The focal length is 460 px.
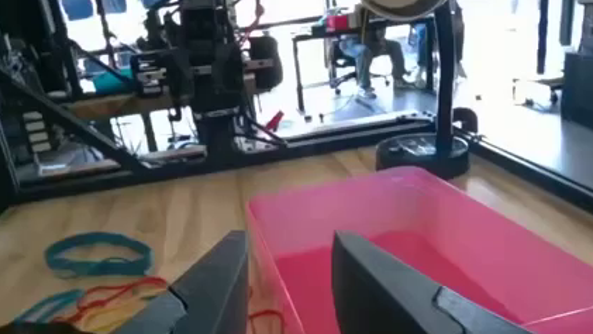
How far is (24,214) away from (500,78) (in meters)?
4.083

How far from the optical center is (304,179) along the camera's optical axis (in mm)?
675

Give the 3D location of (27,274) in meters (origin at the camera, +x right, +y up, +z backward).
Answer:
(-0.303, -0.121, -0.487)

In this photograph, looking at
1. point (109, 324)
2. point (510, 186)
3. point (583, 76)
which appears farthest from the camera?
point (583, 76)

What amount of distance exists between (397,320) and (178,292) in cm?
3.5

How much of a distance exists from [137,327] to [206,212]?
55.0cm

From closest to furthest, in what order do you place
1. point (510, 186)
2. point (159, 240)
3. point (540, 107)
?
point (159, 240)
point (510, 186)
point (540, 107)

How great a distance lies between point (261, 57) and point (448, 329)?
21.04 inches

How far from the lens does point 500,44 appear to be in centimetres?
398.2

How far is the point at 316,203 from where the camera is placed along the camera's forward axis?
0.477m

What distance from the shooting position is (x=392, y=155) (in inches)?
25.54

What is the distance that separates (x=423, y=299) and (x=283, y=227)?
40.2cm

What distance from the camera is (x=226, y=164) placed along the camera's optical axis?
750 millimetres

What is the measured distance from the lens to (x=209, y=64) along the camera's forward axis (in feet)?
1.843

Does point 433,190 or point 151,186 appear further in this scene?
point 151,186

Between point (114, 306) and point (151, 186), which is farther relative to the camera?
point (151, 186)

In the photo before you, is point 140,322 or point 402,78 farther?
point 402,78

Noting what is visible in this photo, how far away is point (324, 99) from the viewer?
13.152 feet

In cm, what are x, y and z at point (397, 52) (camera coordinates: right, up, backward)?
(84.4, 96.0, -397.4)

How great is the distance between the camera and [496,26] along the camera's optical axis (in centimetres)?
394.0

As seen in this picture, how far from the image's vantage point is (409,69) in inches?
160.84

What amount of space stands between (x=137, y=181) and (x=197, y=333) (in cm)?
71.6

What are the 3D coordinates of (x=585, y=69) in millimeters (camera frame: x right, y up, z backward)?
(1862, 628, -3140)
